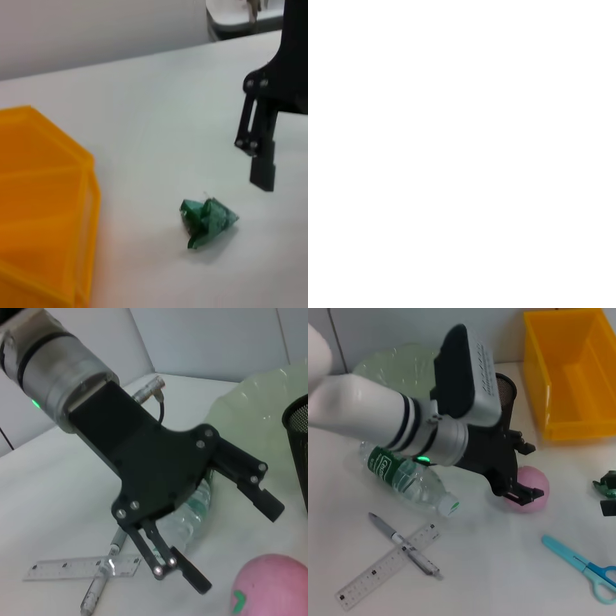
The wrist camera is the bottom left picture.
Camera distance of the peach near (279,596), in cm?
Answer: 26.3 cm.
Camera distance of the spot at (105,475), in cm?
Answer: 62.7 cm.
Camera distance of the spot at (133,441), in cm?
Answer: 27.8 cm.
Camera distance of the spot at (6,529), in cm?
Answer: 59.7 cm.
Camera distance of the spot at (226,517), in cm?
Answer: 43.7 cm.
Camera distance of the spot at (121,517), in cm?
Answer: 26.5 cm.
